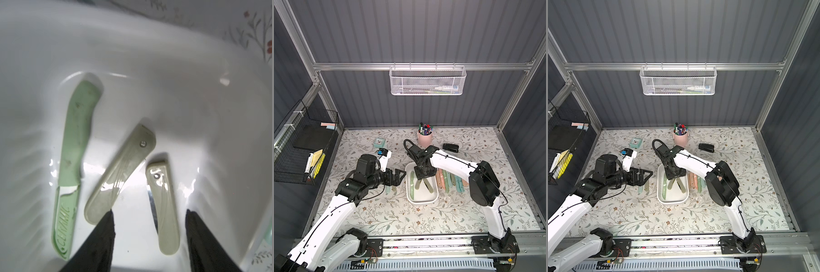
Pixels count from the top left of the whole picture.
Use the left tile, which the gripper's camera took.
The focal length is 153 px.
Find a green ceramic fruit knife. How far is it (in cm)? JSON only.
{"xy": [73, 131], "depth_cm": 12.2}
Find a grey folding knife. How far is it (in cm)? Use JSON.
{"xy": [121, 174], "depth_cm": 14.0}
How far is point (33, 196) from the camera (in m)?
0.127
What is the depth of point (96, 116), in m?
0.125
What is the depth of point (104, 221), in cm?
8.2
